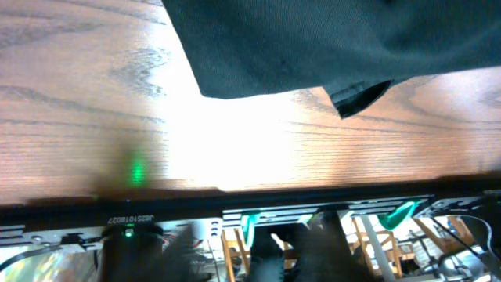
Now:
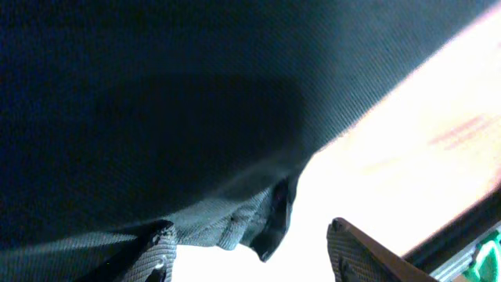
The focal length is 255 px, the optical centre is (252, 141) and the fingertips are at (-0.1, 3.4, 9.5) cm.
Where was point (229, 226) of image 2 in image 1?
[348, 89]
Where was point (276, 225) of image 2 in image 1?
[359, 104]
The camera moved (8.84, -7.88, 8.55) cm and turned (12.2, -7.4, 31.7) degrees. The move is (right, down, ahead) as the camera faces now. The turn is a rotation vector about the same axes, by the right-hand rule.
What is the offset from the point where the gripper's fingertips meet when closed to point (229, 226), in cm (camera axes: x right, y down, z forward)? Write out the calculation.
In image 1: (348, 89)
Lens distortion: small
Without the rotation = (348, 89) rotated by (-12.2, 7.4, -31.7) degrees = (353, 89)
Parallax in y = 89 - 226 = -137 px
Pixels from centre = 89 - 141 = -52 px
Depth = (focal length * move down - pixels from centre * move ahead) / parallax = (255 * (-7.88) - (-52) * 8.55) / (-137) = (-2009.4 - (-444.6)) / (-137) = -1564.8 / (-137) = 11.4 cm
Right of the camera = (x - centre x) * depth / focal length = (229 - 252) * 11.4 / 255 = -1.0 cm
Down from the camera = (y - centre y) * depth / focal length = (226 - 141) * 11.4 / 255 = 3.8 cm
Offset = (right, down, depth) - fingertips = (-1.0, 3.8, 11.4) - (-0.1, 3.4, 9.5) = (-0.9, 0.4, 1.9) cm
Between the fingers? maybe
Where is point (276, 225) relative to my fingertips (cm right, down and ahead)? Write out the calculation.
In image 1: (359, 104)
Lens distortion: small
Without the rotation = (359, 104) rotated by (-12.2, 7.4, -31.7) degrees = (372, 94)
Parallax in y = 94 - 225 = -131 px
Pixels from centre = 94 - 141 = -47 px
Depth = (focal length * move down - pixels from centre * move ahead) / parallax = (255 * (-7.88) - (-47) * 8.55) / (-131) = (-2009.4 - (-401.85)) / (-131) = -1607.55 / (-131) = 12.3 cm
Right of the camera = (x - centre x) * depth / focal length = (276 - 252) * 12.3 / 255 = 1.2 cm
Down from the camera = (y - centre y) * depth / focal length = (225 - 141) * 12.3 / 255 = 4.1 cm
Offset = (right, down, depth) - fingertips = (1.2, 4.1, 12.3) - (-0.1, 3.4, 9.5) = (1.3, 0.7, 2.8) cm
Between the fingers? no
